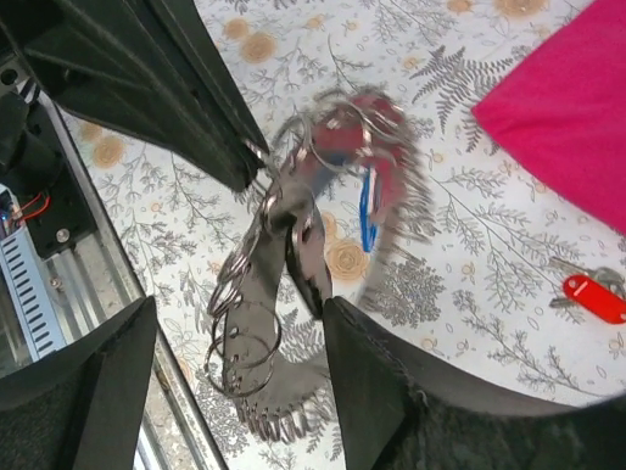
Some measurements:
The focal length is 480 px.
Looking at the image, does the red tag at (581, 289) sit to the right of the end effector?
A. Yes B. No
A
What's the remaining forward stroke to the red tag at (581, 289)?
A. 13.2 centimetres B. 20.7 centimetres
A
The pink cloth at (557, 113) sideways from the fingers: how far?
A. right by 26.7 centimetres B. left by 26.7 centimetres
A
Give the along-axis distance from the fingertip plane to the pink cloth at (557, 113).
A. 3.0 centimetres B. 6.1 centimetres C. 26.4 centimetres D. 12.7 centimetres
C
